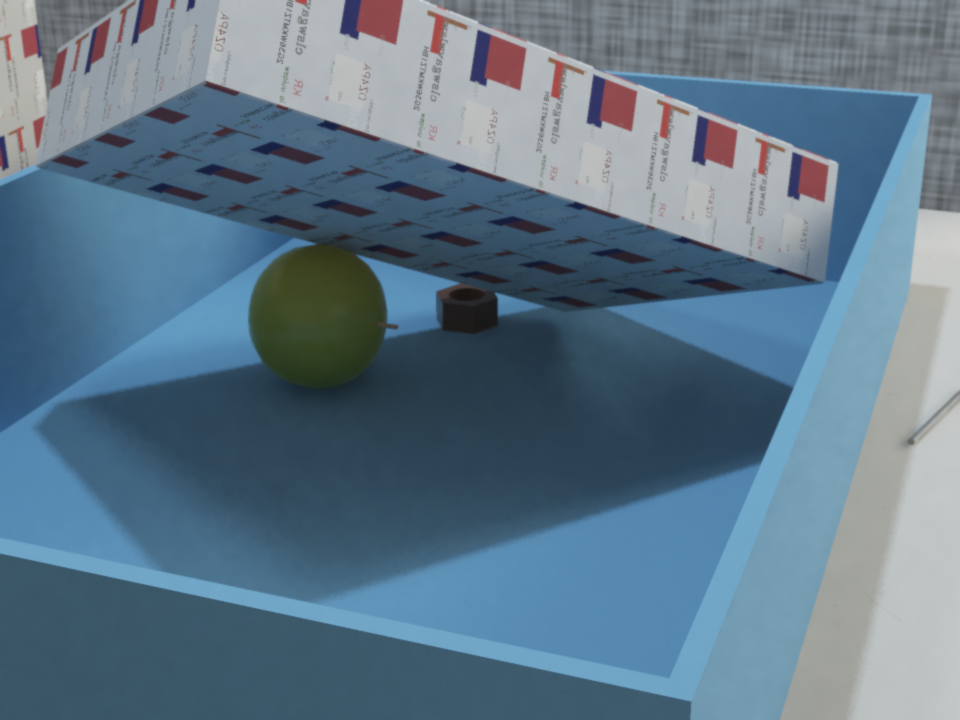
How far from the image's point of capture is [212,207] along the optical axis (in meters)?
0.70

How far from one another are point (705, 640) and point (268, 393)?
0.44 metres

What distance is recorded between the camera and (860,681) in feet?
1.73

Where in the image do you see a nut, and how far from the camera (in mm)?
(466, 309), 814 mm

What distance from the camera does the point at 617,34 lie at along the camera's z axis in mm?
1144

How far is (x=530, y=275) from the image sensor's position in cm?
74.9

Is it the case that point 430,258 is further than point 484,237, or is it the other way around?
point 430,258

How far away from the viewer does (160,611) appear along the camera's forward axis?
36.9 cm

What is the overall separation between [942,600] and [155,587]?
1.106 ft

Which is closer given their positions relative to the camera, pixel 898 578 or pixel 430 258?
pixel 898 578

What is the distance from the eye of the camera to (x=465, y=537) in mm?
616

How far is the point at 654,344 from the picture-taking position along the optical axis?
0.80 m

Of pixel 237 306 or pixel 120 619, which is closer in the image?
pixel 120 619

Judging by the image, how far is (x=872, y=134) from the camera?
84.9cm

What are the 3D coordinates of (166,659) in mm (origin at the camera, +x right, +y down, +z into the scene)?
(-80, 77, 375)

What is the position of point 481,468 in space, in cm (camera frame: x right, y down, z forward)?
(0.1, 5.0, 67.2)

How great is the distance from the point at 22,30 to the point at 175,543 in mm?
376

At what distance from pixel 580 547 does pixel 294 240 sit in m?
0.43
